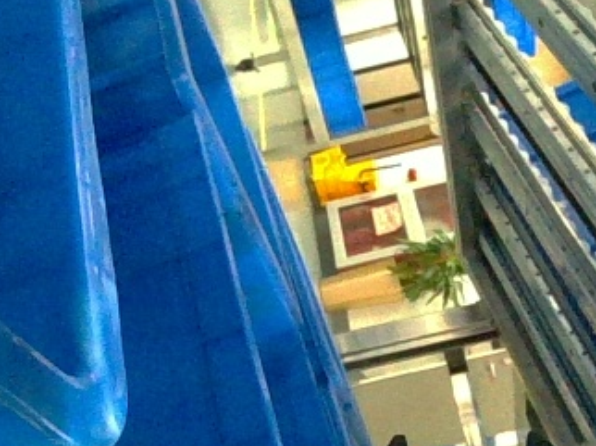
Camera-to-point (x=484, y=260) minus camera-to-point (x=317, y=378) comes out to 77.7 cm.
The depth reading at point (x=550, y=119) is 96.1 cm.
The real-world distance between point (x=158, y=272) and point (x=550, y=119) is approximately 67.7 cm.
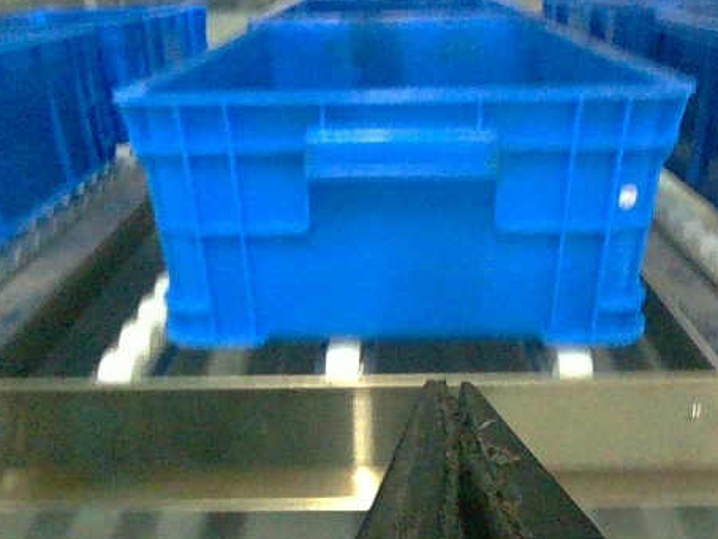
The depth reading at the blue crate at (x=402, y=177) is 33.5 cm.
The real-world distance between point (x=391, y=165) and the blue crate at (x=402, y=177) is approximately 0.9 cm.
